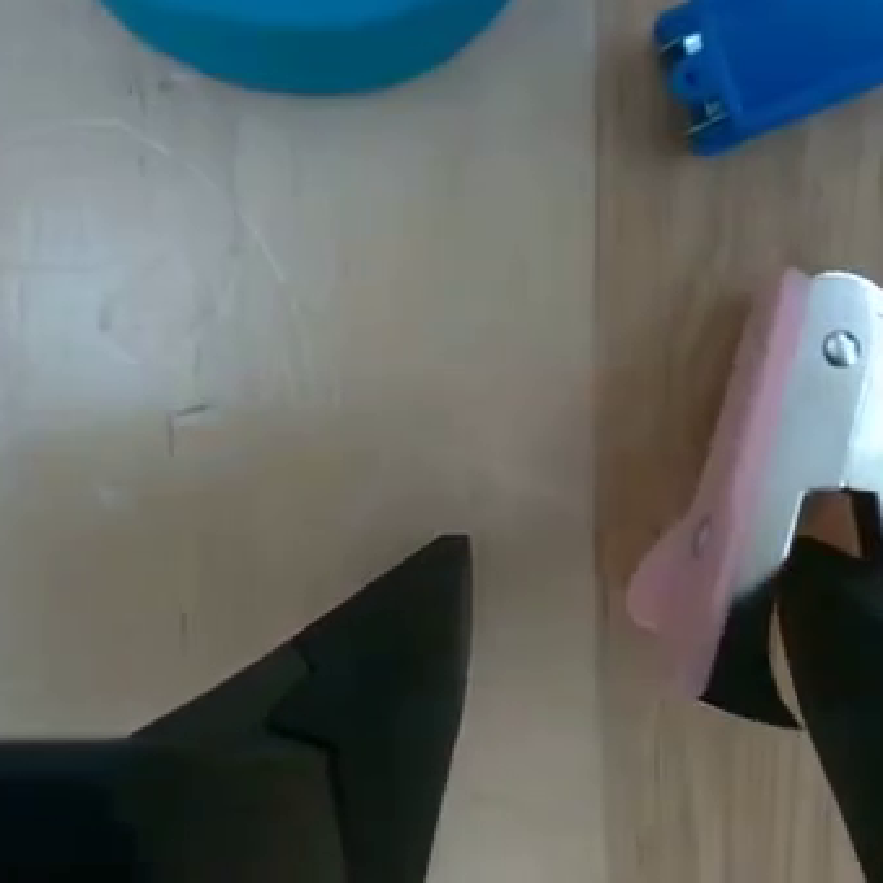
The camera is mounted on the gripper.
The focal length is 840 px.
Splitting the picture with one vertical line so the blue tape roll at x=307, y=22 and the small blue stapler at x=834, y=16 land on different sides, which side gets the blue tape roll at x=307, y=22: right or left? left
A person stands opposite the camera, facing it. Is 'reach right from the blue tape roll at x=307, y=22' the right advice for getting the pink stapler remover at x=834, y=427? no
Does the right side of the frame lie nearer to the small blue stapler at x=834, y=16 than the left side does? yes
